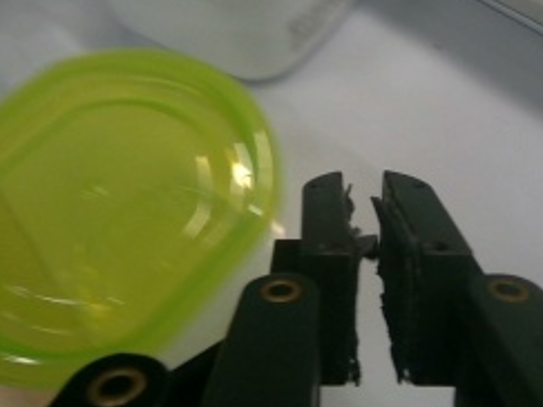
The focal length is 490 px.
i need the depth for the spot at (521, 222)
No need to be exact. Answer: 0.18 meters
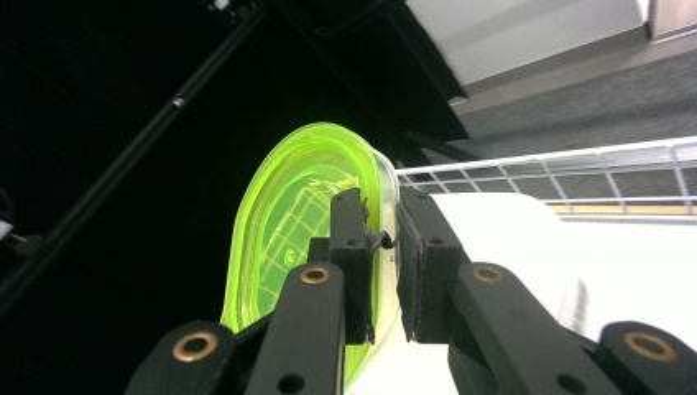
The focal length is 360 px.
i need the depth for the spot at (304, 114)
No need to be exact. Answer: 1.26 meters
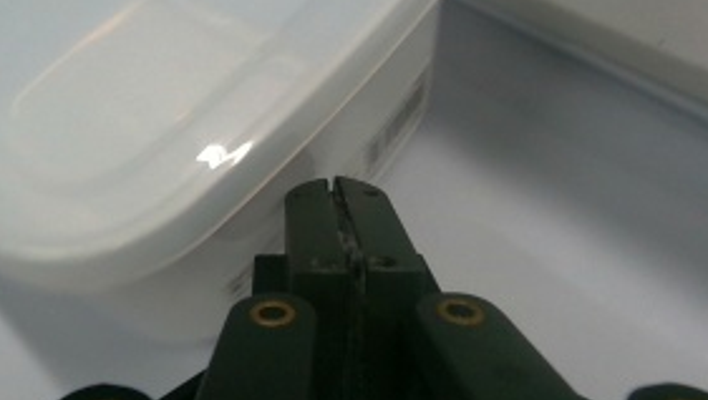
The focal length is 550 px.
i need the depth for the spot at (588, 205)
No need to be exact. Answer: 0.14 meters
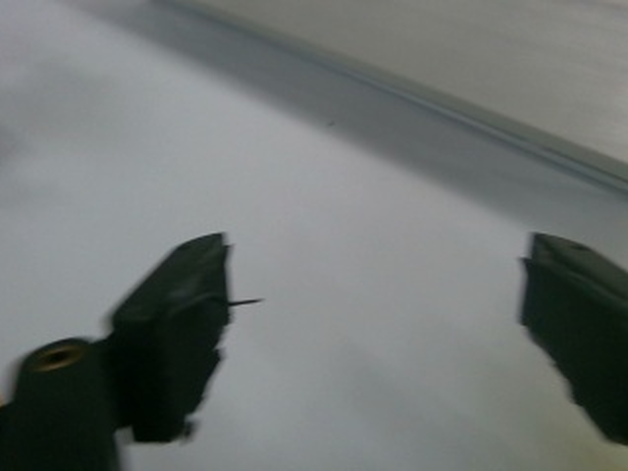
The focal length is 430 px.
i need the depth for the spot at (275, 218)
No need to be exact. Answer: 0.21 meters
